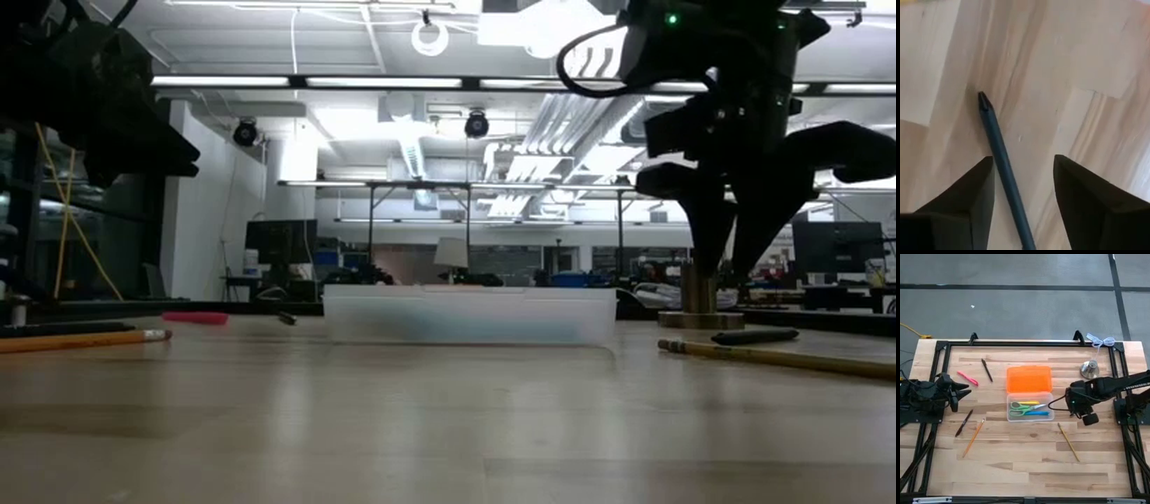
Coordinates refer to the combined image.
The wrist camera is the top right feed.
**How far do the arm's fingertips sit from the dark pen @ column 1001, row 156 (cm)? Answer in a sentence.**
The dark pen @ column 1001, row 156 lies roughly 5.1 cm from the fingertips.

